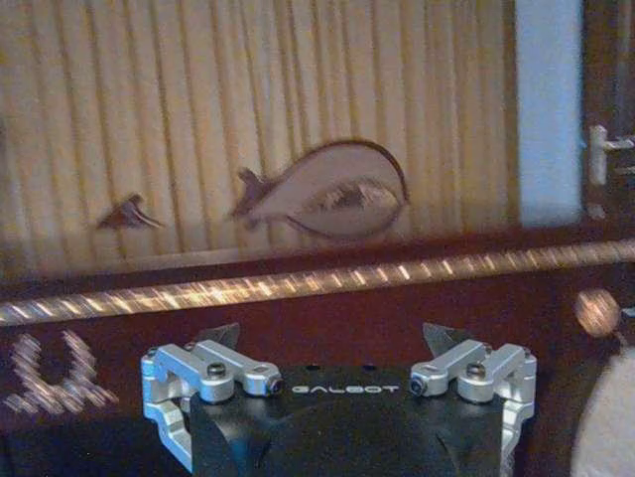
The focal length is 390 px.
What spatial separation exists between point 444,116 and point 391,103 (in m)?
0.361

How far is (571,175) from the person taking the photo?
1.788 metres

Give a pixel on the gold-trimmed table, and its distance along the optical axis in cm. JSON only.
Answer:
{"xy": [299, 283], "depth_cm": 36.9}

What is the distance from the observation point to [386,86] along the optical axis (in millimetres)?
2470

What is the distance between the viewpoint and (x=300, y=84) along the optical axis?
240.6 cm

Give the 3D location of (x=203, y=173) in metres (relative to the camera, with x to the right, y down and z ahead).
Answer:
(-0.679, -0.424, 2.410)

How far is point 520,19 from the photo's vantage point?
6.716ft

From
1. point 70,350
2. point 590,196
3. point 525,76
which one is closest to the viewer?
point 70,350

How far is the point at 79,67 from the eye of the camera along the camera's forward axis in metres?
2.258

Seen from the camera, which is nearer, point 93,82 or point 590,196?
point 590,196

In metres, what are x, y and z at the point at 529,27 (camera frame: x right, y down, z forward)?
(1.117, -1.107, 1.986)

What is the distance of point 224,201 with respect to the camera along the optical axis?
2450mm

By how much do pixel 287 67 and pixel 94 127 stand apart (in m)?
1.217

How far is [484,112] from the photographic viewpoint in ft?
8.357

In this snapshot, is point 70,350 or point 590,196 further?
point 590,196

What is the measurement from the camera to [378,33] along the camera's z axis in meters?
2.422

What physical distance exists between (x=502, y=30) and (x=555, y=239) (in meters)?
2.687

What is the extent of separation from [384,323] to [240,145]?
7.177 ft
